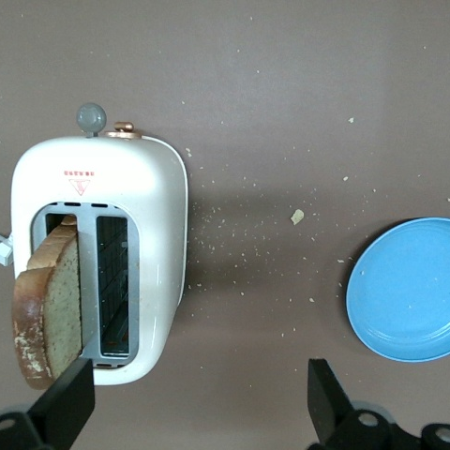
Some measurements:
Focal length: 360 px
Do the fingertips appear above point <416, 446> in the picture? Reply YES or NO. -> YES
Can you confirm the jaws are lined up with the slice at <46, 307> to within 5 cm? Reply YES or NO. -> NO
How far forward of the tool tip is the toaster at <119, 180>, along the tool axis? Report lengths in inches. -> 5.1 in
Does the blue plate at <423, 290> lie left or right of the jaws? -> right
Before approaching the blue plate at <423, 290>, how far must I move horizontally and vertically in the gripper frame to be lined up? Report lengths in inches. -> right: 10.7 in, then down: 1.8 in
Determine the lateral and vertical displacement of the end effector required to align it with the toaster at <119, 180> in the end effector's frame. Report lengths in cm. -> left: 7.3 cm, then up: 8.9 cm
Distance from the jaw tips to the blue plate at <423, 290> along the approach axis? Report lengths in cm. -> 31.2 cm
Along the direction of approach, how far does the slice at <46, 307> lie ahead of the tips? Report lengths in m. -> 0.077 m
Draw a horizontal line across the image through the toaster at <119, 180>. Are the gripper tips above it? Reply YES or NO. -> NO
